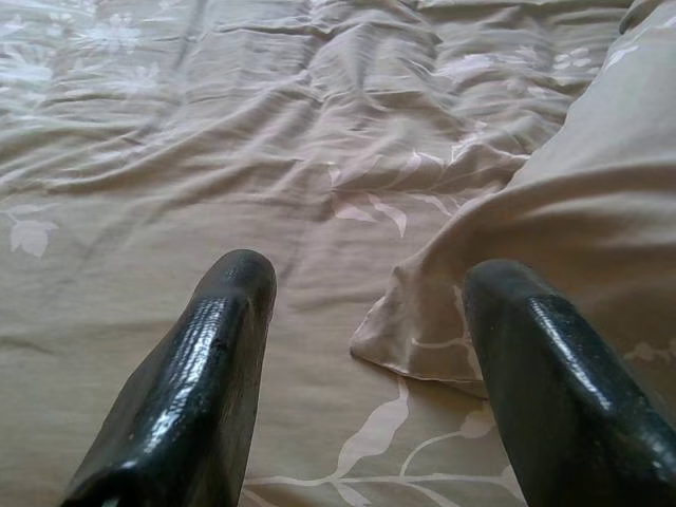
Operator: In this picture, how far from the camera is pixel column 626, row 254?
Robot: 215 mm or so.
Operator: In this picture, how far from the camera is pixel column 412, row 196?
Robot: 370 mm or so.
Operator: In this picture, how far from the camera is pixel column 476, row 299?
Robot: 96 mm or so.
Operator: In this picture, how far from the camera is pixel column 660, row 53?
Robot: 337 mm or so.
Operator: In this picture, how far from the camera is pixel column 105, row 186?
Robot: 367 mm or so.
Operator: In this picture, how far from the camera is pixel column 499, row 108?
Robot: 448 mm or so.
